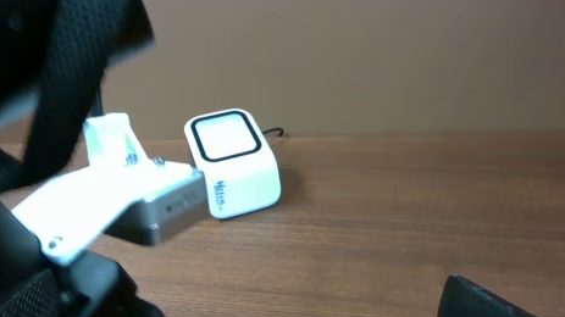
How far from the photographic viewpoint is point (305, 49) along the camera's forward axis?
572 mm

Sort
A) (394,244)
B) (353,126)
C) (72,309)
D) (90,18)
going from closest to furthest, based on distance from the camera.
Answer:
(90,18) < (72,309) < (394,244) < (353,126)

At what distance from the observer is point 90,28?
9.2cm

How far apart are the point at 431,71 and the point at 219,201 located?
0.349 m

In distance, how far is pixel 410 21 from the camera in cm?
53.7

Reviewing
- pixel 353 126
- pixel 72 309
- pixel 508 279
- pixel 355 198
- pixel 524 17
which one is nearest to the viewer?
pixel 72 309

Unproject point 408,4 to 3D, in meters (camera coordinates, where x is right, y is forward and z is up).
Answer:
(0.164, 0.527, 0.203)

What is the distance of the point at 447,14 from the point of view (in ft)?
1.731

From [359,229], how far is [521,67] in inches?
13.25

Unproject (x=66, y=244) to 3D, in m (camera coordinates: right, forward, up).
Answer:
(-0.073, 0.129, -0.029)

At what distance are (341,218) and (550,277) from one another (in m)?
0.184

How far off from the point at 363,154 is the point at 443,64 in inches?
6.49

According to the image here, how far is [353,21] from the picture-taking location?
54.6cm

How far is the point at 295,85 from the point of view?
600 millimetres

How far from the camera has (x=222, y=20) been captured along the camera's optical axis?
566 mm

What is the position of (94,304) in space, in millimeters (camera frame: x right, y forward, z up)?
(-56, 114, -43)

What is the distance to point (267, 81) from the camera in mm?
603

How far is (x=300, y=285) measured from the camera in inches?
13.79

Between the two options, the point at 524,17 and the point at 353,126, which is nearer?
the point at 524,17

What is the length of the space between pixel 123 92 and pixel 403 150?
452 mm

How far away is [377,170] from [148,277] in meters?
0.306

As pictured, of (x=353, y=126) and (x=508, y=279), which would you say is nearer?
(x=508, y=279)

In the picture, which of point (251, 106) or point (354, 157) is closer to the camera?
point (354, 157)
